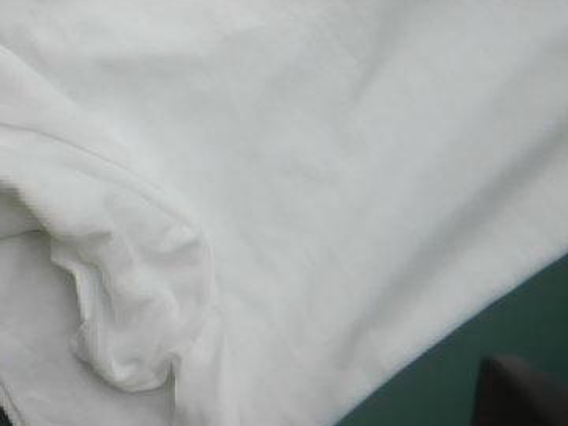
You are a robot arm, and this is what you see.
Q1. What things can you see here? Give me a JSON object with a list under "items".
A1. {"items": ["white crumpled fabric, like a garment", "flat surface underneath", "dark blurry object at the bottom right"]}

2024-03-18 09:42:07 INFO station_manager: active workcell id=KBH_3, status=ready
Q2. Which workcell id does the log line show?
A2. KBH_3

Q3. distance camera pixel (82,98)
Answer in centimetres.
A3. Approximately 33.3 cm.

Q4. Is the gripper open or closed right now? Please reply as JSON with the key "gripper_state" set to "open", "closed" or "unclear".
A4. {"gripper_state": "unclear"}

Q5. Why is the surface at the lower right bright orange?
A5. It's dark green, not orange.

